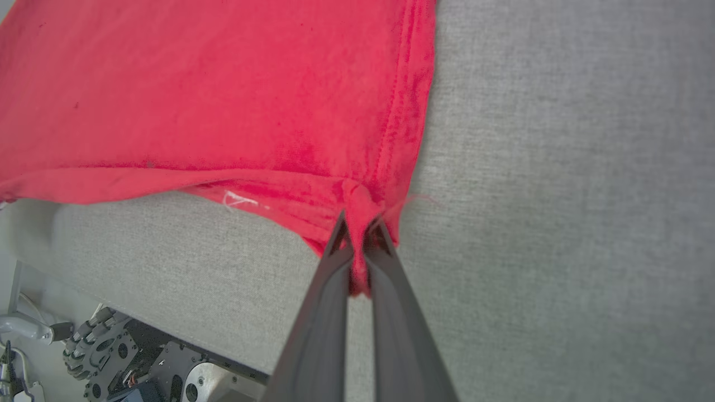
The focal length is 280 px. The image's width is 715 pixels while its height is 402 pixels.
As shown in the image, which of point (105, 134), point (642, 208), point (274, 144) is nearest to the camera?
point (642, 208)

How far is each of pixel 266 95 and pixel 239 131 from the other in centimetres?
2.5

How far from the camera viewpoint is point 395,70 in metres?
0.13

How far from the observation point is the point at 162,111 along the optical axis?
169mm

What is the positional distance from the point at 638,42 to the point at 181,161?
23.2 cm

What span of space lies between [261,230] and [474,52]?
0.14 m

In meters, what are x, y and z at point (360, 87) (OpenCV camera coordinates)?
(0.003, -0.053, 0.133)

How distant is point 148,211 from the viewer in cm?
17.9

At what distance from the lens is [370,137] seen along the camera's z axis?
13.0cm

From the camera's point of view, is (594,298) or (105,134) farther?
(105,134)

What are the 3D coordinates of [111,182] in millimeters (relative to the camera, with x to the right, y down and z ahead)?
(-160, -9, 175)

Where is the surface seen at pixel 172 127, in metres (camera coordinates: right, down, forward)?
(-0.112, -0.043, 0.166)

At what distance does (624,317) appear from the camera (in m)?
0.10

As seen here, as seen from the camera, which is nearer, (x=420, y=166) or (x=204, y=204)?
(x=420, y=166)

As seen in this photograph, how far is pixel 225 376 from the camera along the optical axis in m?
0.40

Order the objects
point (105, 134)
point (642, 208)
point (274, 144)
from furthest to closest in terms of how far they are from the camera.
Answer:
1. point (105, 134)
2. point (274, 144)
3. point (642, 208)

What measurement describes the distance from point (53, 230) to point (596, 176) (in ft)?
1.21

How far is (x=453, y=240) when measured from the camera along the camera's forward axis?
0.12 meters

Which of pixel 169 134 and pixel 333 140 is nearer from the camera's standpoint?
pixel 333 140

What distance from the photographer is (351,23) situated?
0.14m

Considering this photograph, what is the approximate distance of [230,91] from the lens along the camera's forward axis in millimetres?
156

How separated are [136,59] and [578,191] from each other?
0.870 ft

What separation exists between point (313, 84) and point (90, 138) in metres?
0.17
